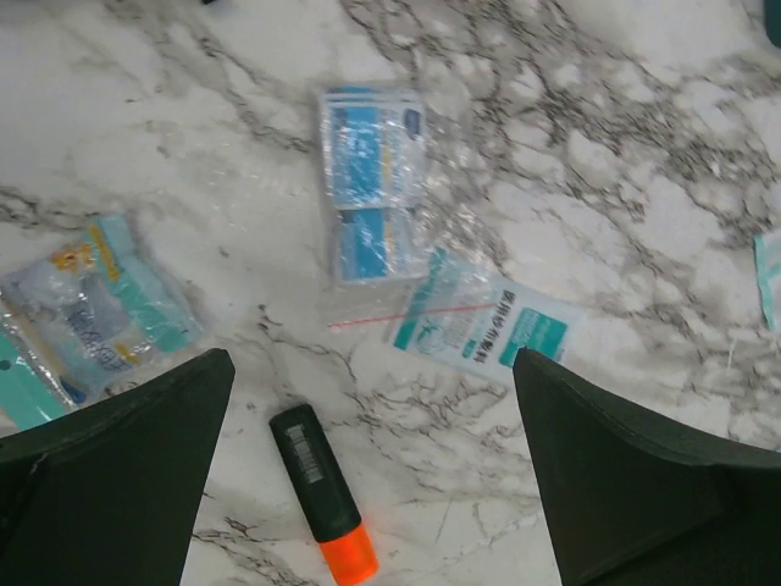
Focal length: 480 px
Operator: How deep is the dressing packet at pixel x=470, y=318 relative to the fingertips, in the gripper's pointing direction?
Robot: Looks like 82 millimeters.
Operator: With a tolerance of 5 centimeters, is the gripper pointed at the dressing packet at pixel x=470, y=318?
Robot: no
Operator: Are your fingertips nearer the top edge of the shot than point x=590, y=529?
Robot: Yes.
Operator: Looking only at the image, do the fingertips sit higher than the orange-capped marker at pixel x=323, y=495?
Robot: Yes.
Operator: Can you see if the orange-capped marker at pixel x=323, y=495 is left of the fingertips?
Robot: yes
